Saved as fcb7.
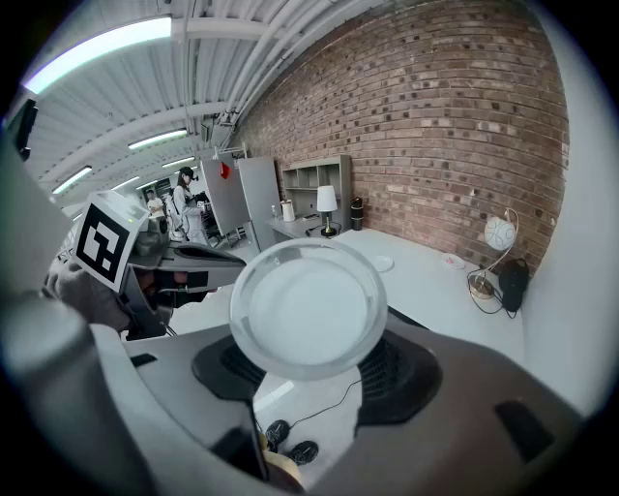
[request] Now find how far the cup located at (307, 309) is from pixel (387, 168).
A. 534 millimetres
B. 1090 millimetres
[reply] B.
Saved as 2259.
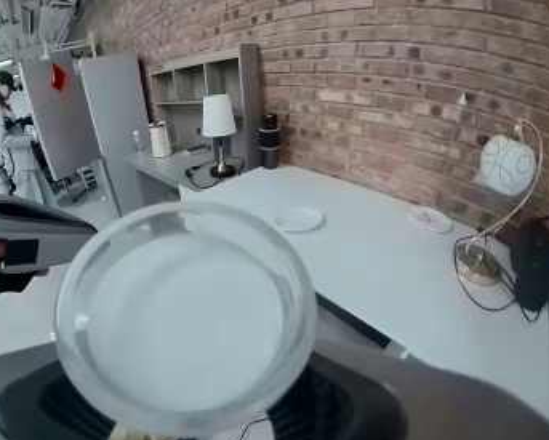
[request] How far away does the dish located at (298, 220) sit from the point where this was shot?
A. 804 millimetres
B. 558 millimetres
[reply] A.
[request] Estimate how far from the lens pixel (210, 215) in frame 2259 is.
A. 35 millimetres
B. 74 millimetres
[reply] B.
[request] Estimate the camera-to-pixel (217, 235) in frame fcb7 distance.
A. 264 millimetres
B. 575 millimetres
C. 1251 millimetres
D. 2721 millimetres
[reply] D.
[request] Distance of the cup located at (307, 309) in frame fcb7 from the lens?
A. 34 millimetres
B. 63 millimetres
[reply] B.
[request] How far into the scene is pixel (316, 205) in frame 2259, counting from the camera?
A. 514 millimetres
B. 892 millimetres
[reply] B.
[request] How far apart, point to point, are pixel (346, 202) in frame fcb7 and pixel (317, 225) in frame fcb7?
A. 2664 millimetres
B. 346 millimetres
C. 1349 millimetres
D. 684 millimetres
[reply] B.
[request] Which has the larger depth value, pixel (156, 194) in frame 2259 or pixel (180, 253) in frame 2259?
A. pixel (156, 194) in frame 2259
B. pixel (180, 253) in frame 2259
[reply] A.
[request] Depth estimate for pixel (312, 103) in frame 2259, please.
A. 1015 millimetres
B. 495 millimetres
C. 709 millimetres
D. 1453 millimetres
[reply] A.
